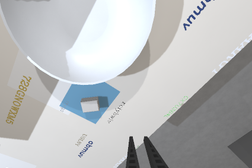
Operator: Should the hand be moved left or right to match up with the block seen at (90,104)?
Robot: left
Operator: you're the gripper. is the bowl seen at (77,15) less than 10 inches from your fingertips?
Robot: yes
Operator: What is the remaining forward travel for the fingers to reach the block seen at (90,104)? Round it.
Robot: 3 inches
